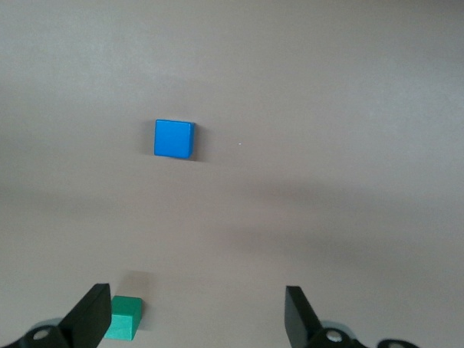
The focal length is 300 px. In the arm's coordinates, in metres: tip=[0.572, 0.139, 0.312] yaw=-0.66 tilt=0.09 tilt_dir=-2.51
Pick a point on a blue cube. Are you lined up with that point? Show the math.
Blue cube: at (173, 141)
Where the gripper would land: (216, 183)
Gap right in the picture ≈ -0.056 m
Gap up in the picture ≈ 0.069 m
Picture right, in the arm's axes = (cos(yaw), sin(yaw)) = (cos(-0.66), sin(-0.66)) = (0.790, -0.613)
Picture up, in the arm's axes = (-sin(yaw), cos(yaw)) = (0.613, 0.790)
Move = gap right · picture right + gap up · picture up = -0.056 · (0.790, -0.613) + 0.069 · (0.613, 0.790) = (-0.002, 0.089) m
Target = tip + move = (0.572, 0.139) + (-0.002, 0.089) = (0.570, 0.228) m
Distance to move = √((-0.002)² + 0.089²) = 0.089 m
Lined up (within 0.02 m)? 0.089 ≥ 0.02, so no
